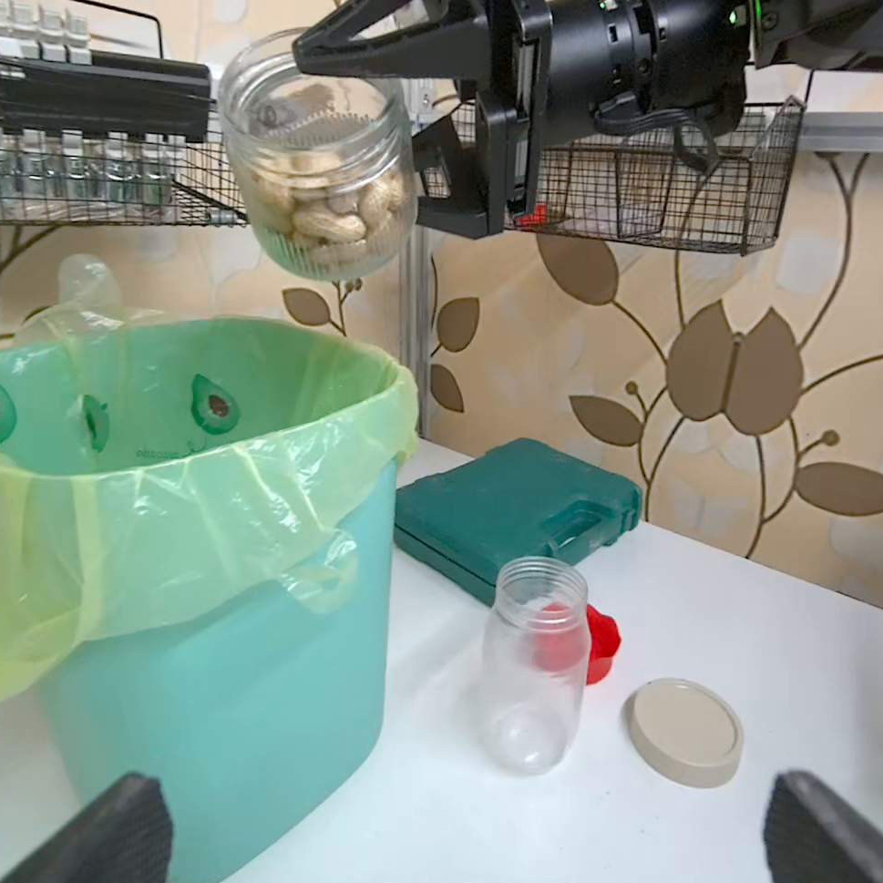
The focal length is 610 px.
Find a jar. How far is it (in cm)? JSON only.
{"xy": [315, 134], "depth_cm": 26.7}
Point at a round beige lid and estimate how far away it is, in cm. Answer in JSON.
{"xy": [685, 730], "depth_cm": 44.8}
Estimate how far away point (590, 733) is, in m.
0.463
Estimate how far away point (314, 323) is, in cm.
81.8
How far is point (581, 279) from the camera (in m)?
0.794
